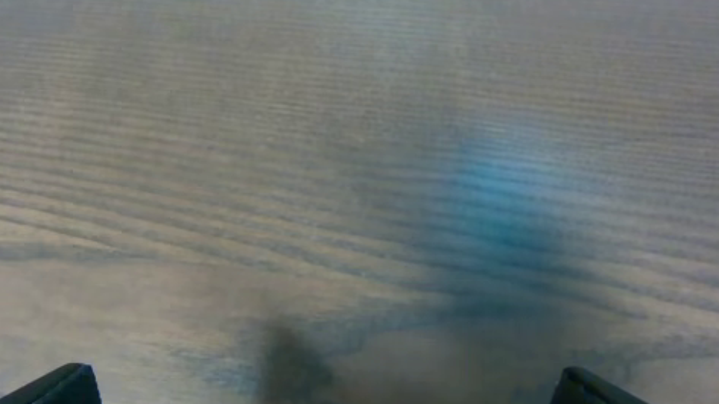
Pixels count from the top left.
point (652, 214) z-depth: 20.2 cm
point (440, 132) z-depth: 22.2 cm
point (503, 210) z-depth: 20.3 cm
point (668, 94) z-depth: 23.1 cm
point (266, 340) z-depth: 17.8 cm
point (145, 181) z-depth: 21.1 cm
